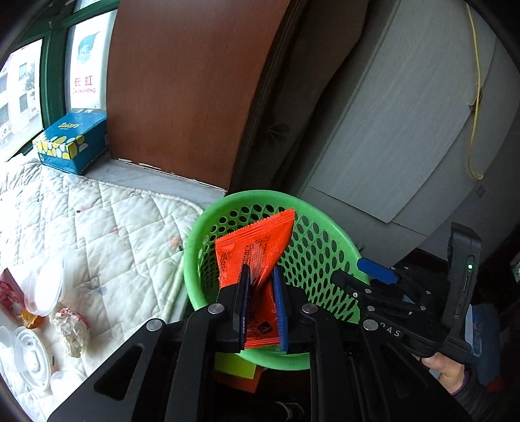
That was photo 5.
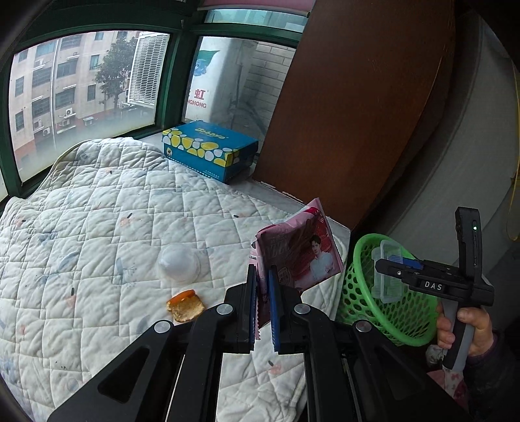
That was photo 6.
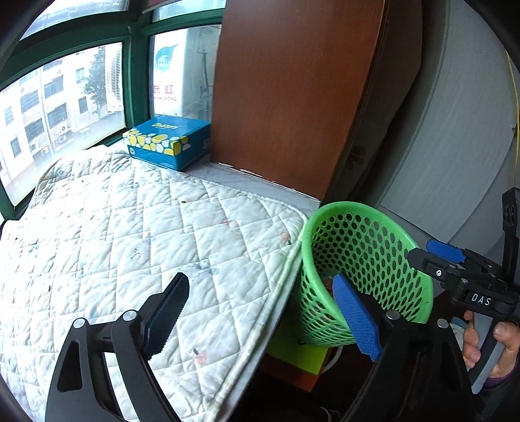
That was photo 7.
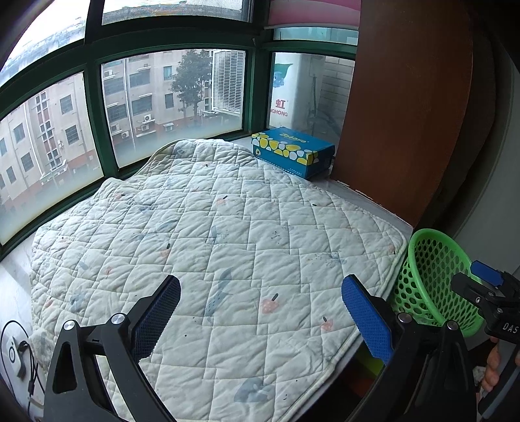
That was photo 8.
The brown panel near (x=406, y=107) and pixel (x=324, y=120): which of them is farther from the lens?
Pixel (x=324, y=120)
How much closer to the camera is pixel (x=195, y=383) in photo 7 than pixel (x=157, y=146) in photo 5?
6.3 inches
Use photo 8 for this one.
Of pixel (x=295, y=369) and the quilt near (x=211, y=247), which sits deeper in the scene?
The quilt near (x=211, y=247)
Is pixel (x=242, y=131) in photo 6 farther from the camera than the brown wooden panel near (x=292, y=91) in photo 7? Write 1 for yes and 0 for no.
1
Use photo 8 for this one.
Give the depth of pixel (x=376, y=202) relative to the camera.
Approx. 19.3 inches
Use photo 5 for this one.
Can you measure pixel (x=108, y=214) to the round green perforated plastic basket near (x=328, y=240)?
Approx. 15.3 inches
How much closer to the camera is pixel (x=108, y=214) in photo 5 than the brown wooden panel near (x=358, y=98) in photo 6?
2.0 inches
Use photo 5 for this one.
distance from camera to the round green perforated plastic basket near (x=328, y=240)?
Approx. 13.5 inches
